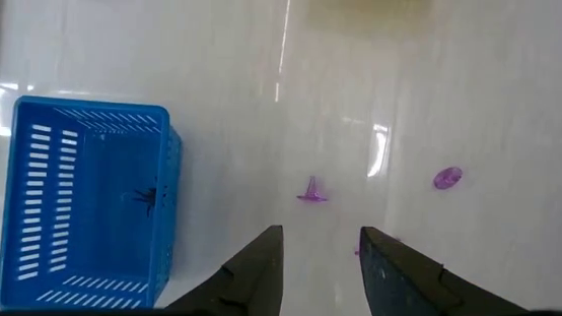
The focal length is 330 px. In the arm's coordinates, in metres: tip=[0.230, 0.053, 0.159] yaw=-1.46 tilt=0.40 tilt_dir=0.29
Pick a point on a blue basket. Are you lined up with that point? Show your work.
Blue basket: pixel (41, 204)
Where the gripper would land: (320, 215)
Gap right in the image ≈ -0.215 m
Gap up in the image ≈ 0.010 m
Image right, in the arm's axes = (cos(yaw), sin(yaw)) = (cos(-1.46), sin(-1.46)) = (0.111, -0.994)
Image up, in the arm's axes = (-sin(yaw), cos(yaw)) = (0.994, 0.111)
Move = gap right · image right + gap up · image up = -0.215 · (0.111, -0.994) + 0.010 · (0.994, 0.111) = (-0.014, 0.215) m
New position = tip + move = (0.230, 0.053) + (-0.014, 0.215) = (0.216, 0.268) m
Distance to move = √((-0.014)² + 0.215²) = 0.215 m
Lined up (within 0.02 m)? 0.215 ≥ 0.02, so no
